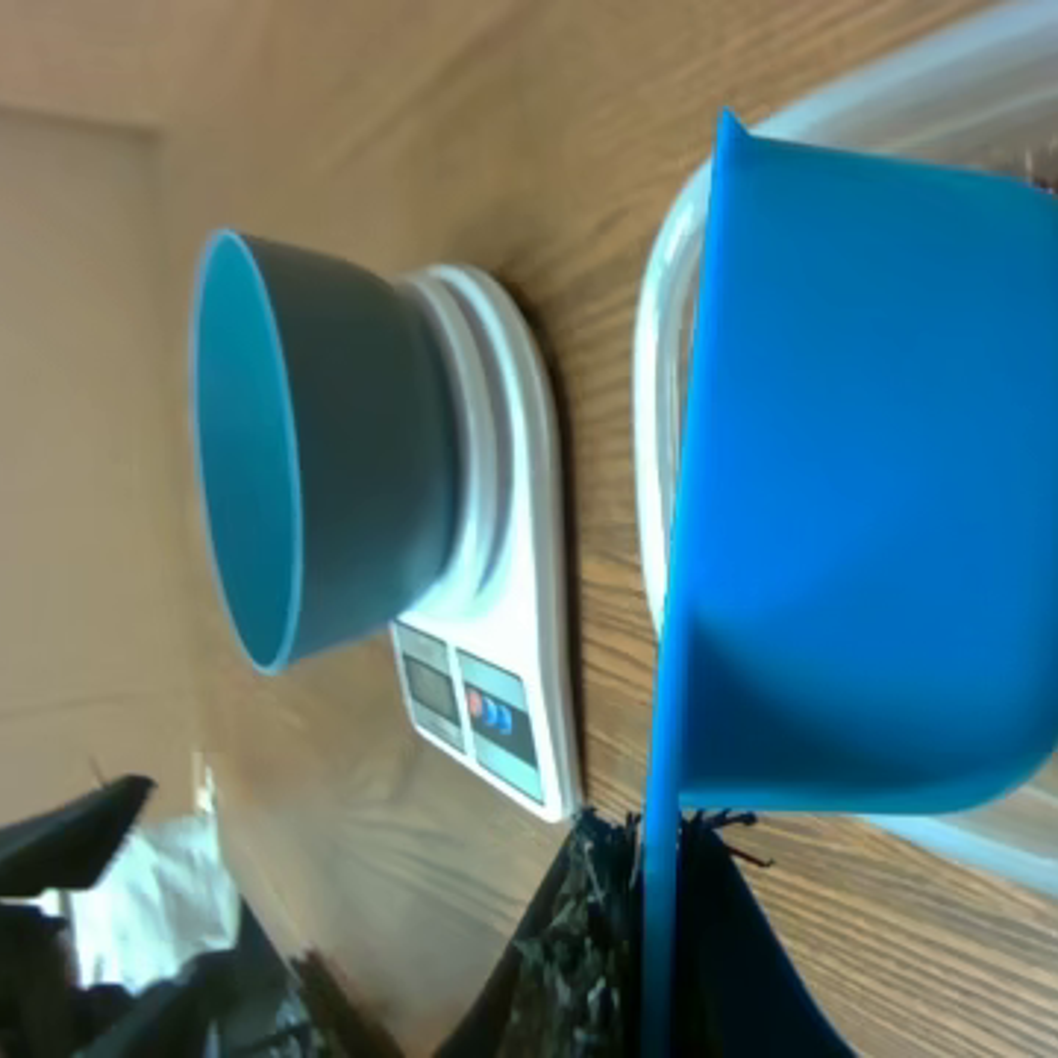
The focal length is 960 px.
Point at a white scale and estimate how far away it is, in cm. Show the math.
Location: (483, 665)
Edge pixels: (459, 270), (490, 780)
Size in the image = sqrt((490 - 459)**2 + (780 - 270)**2) = 511 px
Actual size ~ 21.5 cm
Distance from the camera = focal length * actual size / size in the image = 960 * 21.5 / 511 = 40.4 cm
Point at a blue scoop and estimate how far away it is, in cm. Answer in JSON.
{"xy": [906, 533], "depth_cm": 9.2}
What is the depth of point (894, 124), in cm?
14.5
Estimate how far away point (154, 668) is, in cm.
107.4
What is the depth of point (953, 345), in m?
0.10
